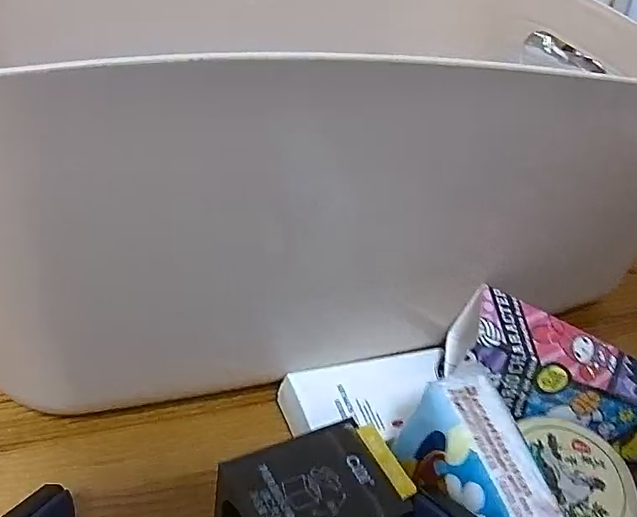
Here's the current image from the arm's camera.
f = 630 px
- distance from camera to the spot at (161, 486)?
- Estimated at 17.0 cm.
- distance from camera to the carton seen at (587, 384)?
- Estimated at 18.4 cm.
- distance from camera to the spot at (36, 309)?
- Estimated at 14.2 cm.
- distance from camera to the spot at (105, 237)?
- Estimated at 13.2 cm.
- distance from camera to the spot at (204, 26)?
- Estimated at 30.8 cm.
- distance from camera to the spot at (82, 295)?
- Estimated at 14.2 cm.
